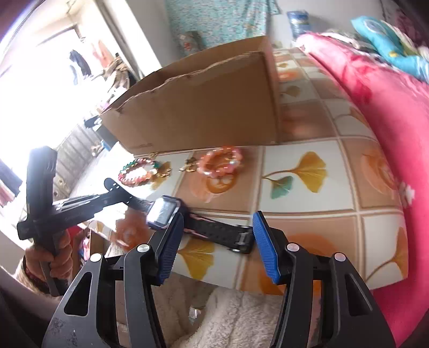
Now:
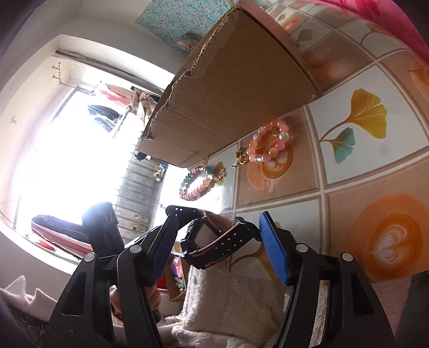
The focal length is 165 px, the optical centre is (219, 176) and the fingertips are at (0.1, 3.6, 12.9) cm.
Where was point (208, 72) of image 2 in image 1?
[204, 84]
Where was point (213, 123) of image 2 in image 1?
[181, 125]
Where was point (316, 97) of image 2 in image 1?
[274, 144]
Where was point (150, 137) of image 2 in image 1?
[119, 112]
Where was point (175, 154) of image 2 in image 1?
[130, 137]
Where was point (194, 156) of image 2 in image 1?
[146, 147]
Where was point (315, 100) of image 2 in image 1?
[272, 146]
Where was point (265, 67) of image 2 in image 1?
[249, 103]
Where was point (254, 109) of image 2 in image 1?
[220, 131]
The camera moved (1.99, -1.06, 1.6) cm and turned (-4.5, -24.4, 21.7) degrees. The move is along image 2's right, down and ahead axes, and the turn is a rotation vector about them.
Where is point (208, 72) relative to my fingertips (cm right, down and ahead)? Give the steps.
Same point in image 1: (204, 84)
Lens distortion: too large to triangulate
Depth by eye ≈ 12.6 cm
Right of the camera ≈ -1.0 cm
Down from the camera ≈ -9.3 cm
From the fingertips = (right, down, depth) - fingertips = (-1.0, -9.3, 12.6) - (0.1, 3.6, 12.9) = (-1.1, -12.9, -0.3) cm
Would the fingertips close on that exact spot? no
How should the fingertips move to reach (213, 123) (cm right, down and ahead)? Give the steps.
Same point in image 1: (181, 125)
Lens distortion: too large to triangulate
Depth by eye ≈ 19.6 cm
Right of the camera ≈ -0.7 cm
Down from the camera ≈ -6.6 cm
From the fingertips = (right, down, depth) - fingertips = (-0.7, -6.6, 19.6) - (0.1, 3.6, 12.9) = (-0.8, -10.2, 6.7) cm
Would the fingertips close on that exact spot? no
